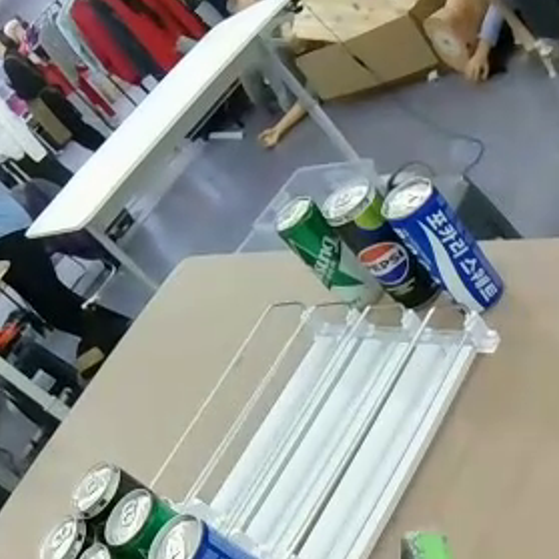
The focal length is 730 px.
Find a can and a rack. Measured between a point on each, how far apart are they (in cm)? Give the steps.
Can: pixel (429, 225), depth ≈ 59.8 cm
Rack: pixel (335, 395), depth ≈ 71.1 cm
Difference in the image plane ≈ 16.2 cm
Depth difference = 71.1 - 59.8 = 11.3 cm
Total distance = sqrt(difference in the image plane^2 + depth difference^2) = sqrt(16.2^2 + 11.3^2) = 19.8 cm
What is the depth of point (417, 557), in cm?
12.9
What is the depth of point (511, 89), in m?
2.661
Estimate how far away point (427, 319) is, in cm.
68.2
